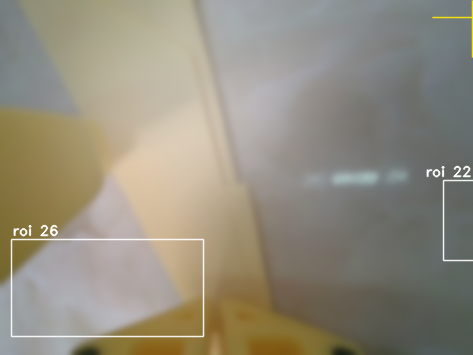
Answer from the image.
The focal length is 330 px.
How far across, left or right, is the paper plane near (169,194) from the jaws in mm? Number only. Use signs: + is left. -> +15
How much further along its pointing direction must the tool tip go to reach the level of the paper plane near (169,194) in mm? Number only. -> 22
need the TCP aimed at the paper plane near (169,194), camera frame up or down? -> up
